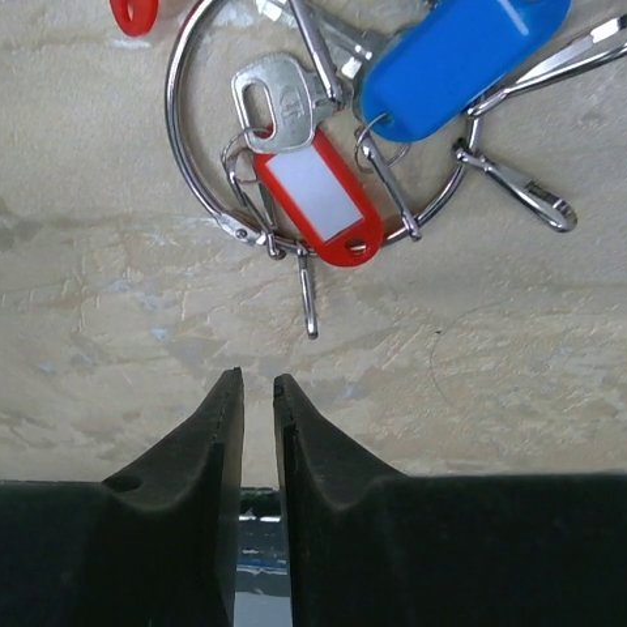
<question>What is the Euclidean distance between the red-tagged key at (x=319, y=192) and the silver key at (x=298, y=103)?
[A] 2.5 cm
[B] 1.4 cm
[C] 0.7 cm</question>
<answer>A</answer>
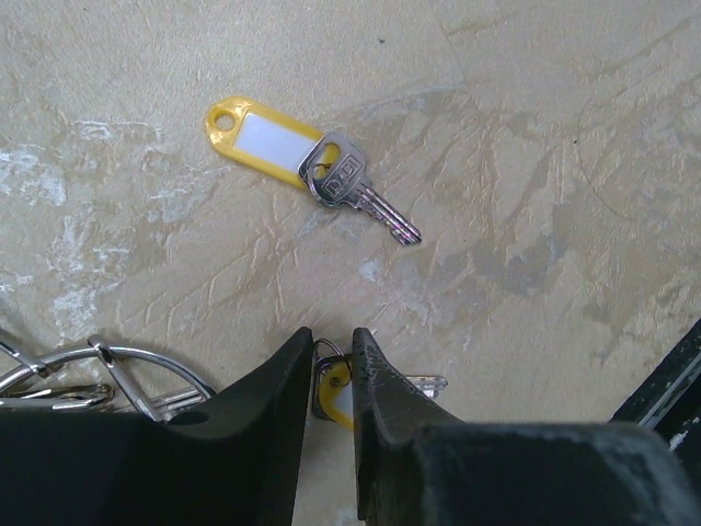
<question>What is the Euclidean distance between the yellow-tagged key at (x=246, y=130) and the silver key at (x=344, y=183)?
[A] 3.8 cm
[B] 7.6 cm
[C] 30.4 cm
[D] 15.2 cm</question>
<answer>A</answer>
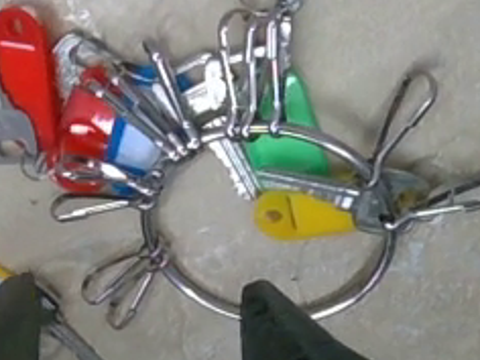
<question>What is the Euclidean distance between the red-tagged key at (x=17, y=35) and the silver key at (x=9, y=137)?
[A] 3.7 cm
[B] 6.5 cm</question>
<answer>A</answer>
